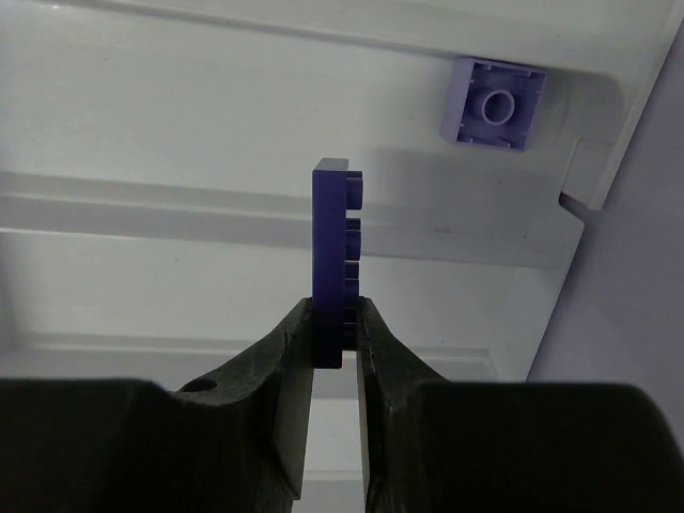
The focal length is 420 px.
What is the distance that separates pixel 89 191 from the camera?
17.9 centimetres

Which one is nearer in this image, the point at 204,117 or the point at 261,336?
the point at 204,117

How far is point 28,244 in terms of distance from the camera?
185 mm

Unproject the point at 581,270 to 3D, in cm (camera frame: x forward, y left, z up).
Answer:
(18.0, -10.0, -0.7)

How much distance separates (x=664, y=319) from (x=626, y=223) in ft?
0.125

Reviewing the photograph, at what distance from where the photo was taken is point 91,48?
157 mm

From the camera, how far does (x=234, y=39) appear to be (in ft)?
0.527

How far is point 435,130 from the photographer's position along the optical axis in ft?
0.606

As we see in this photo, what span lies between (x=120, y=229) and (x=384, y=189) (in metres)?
0.120

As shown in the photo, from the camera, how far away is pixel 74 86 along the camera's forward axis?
16.1 centimetres

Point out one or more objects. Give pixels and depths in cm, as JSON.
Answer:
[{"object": "lilac brick", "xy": [494, 104], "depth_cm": 16.4}, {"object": "white tray", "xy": [161, 197], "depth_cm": 18.3}, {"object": "thin purple plate", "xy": [333, 258], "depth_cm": 12.2}]

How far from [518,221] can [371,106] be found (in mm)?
92

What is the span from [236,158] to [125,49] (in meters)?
0.057

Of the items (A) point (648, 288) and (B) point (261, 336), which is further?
(B) point (261, 336)

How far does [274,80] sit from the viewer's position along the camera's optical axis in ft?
0.554

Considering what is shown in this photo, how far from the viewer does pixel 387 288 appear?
0.216 metres

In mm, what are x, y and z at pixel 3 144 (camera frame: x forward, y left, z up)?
(167, 140, 44)

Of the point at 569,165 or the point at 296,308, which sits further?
the point at 569,165
